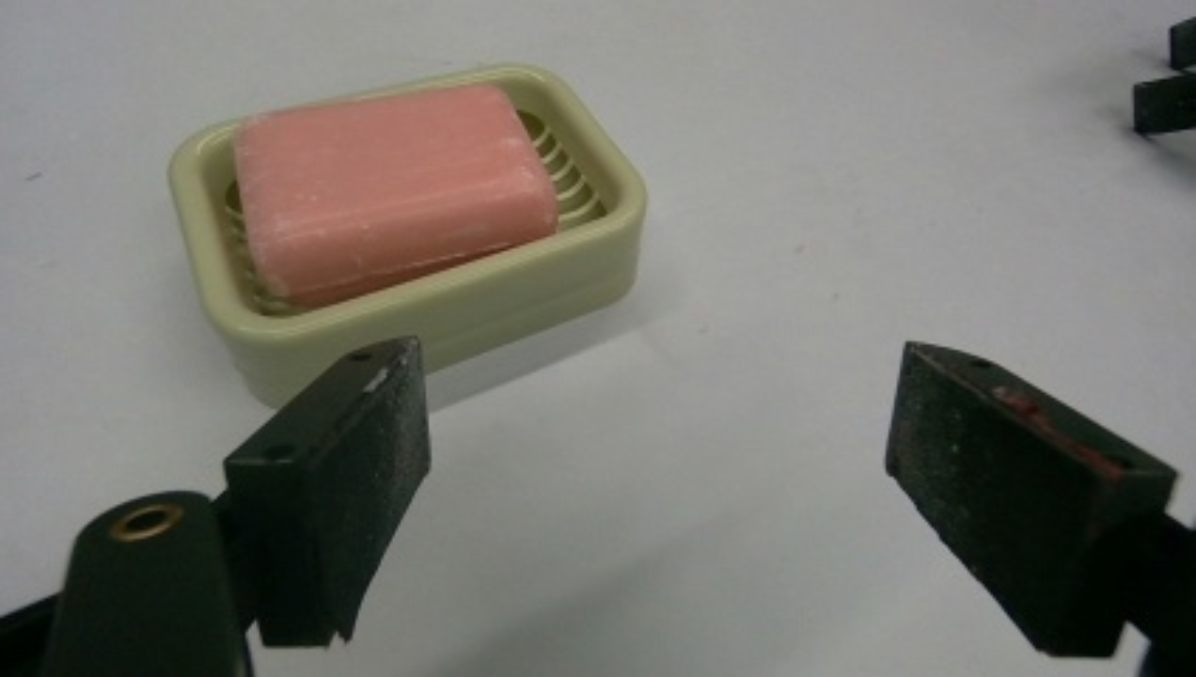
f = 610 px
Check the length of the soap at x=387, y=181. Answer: 2.9 inches.
